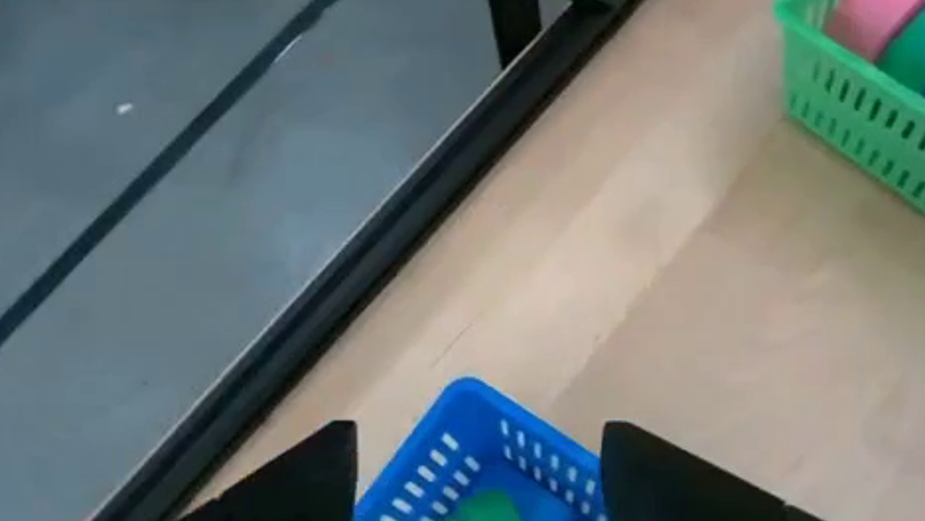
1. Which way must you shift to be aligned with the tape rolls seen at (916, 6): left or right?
right
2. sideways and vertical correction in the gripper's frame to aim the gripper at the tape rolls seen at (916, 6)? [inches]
6.7 inches right; 3.5 inches up.
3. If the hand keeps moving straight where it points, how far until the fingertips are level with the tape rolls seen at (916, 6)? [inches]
Approximately 6.3 inches.
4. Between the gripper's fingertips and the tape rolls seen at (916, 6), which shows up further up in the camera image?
The tape rolls seen at (916, 6).
